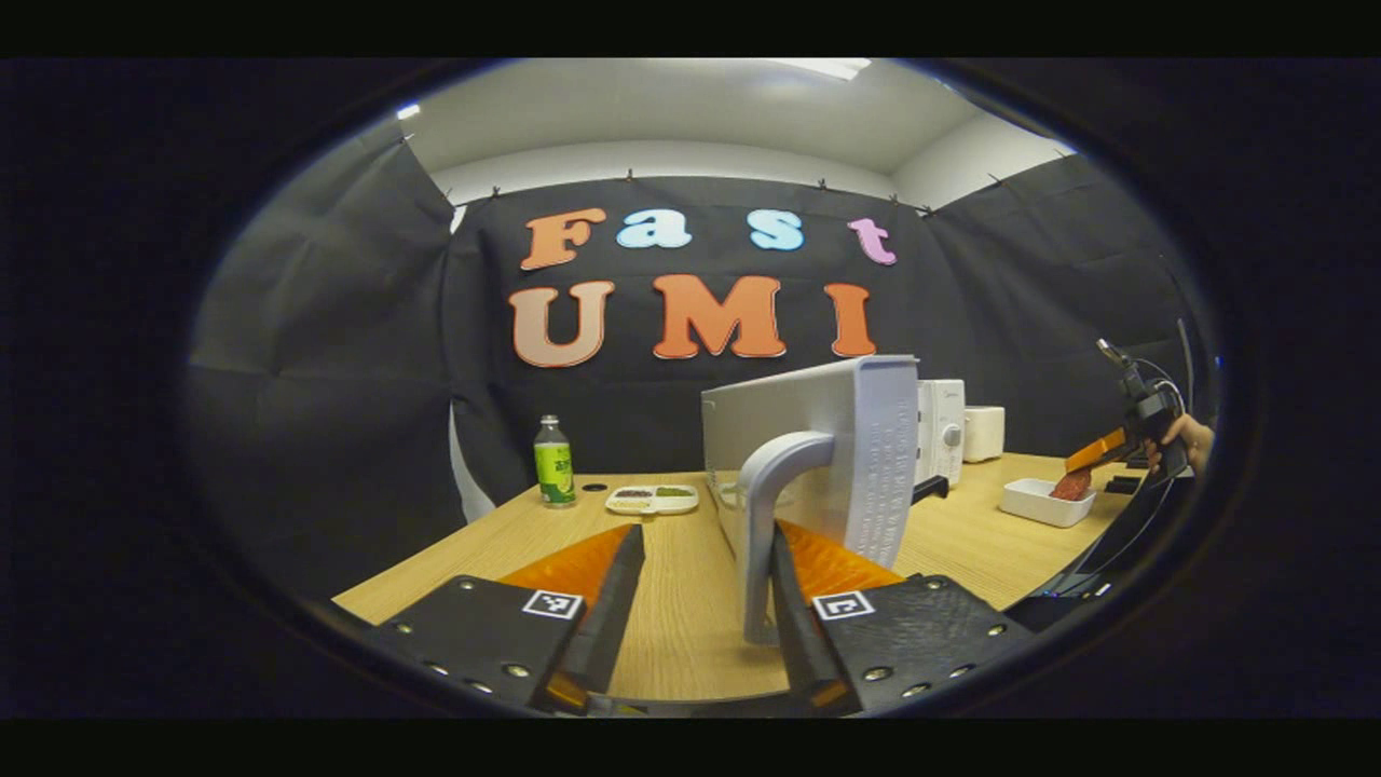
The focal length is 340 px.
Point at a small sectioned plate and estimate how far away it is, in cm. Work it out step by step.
Position in the image: (669, 498)
Edge pixels: (606, 499), (698, 499)
Size in pixels = 698 - 606 = 92 px
Actual size ≈ 17.2 cm
Depth = focal length · actual size / size in pixels = 340 · 17.2 / 92 = 63.6 cm
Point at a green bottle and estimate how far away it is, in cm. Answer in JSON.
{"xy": [554, 446], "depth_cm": 55.7}
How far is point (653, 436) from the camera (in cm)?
100.1
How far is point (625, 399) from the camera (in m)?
0.991
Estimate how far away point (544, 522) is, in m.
0.486
